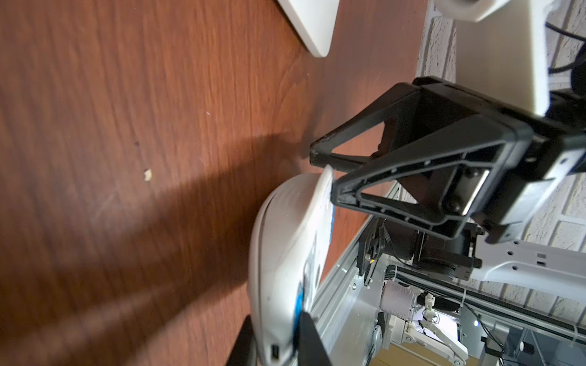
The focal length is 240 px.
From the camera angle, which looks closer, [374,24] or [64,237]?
[64,237]

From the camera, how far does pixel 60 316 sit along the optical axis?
6.0cm

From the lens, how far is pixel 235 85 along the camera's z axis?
3.88 inches

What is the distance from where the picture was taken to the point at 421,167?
0.13 m

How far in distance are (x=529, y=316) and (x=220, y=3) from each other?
86.4 cm

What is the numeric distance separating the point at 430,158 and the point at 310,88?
3.16 inches

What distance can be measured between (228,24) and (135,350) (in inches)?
4.62

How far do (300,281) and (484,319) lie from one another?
2.634ft

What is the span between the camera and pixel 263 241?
0.310 ft

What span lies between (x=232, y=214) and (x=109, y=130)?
2.38 inches

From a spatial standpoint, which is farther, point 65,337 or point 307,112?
point 307,112

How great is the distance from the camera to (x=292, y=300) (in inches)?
3.28

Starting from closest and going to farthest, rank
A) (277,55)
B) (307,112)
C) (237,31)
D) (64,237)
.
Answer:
(64,237), (237,31), (277,55), (307,112)

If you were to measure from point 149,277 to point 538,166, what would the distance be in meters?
0.18

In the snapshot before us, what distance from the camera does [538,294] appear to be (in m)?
0.59

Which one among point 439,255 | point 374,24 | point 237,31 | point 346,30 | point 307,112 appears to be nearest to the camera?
point 237,31

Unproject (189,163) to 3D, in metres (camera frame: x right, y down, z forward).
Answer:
(-0.039, -0.007, 0.086)

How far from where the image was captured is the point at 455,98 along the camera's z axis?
0.14m

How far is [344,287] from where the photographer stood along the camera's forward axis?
0.33 m

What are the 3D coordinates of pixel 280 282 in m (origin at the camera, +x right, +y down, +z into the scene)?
(-0.005, 0.033, 0.084)

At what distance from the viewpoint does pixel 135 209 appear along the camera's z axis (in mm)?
72

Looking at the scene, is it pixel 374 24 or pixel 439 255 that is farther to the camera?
pixel 439 255

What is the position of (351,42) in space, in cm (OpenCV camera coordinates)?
(4.7, -10.8, 19.9)
